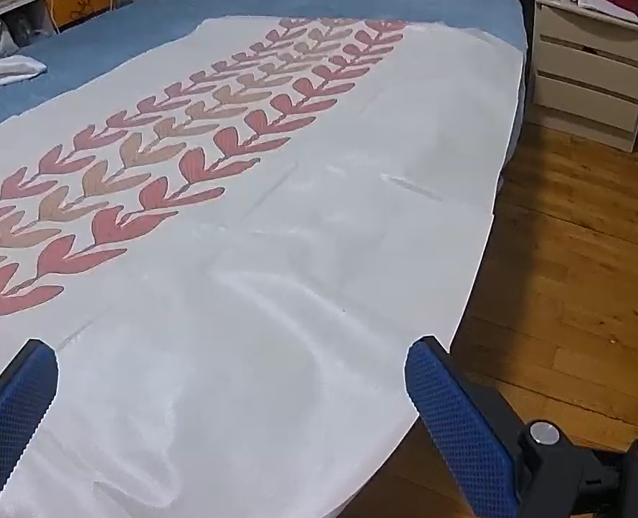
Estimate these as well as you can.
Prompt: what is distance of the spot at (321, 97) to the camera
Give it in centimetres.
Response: ~64.7 cm

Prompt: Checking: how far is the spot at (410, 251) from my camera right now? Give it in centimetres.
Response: ~35.1 cm

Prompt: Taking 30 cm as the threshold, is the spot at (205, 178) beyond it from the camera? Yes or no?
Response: yes

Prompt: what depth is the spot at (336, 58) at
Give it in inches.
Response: ~31.1 in

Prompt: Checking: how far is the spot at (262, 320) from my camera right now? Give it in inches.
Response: ~11.4 in

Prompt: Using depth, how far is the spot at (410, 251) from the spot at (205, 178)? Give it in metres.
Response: ~0.253 m

